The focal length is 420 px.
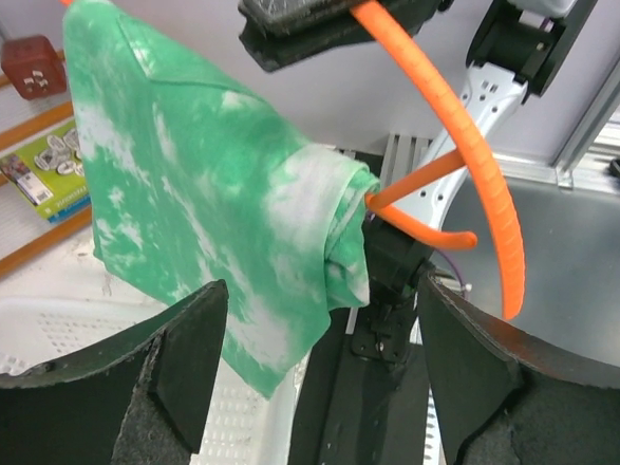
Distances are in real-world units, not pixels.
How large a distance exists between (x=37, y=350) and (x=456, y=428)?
1.749 ft

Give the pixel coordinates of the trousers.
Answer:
(193, 194)

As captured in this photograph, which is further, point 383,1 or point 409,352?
point 409,352

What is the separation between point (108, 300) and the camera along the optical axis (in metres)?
0.566

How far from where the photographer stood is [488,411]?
0.084 m

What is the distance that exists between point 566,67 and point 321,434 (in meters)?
0.585

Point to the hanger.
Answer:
[478, 163]

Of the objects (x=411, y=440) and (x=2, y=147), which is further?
(x=2, y=147)

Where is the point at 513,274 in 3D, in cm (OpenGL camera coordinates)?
(7.1, -1.5, -14.0)

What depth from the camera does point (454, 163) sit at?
0.440ft

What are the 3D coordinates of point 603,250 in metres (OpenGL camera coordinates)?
(0.428, -0.027, -0.581)

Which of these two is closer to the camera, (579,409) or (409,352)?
(579,409)

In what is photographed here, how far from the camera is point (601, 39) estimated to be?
524 millimetres

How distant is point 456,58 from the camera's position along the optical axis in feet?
1.951

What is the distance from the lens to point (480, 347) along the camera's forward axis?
8.9cm

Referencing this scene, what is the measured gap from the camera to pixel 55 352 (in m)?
0.503

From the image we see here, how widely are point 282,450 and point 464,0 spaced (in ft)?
1.868

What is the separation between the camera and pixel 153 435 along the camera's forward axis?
0.088 meters

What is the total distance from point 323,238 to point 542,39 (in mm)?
380
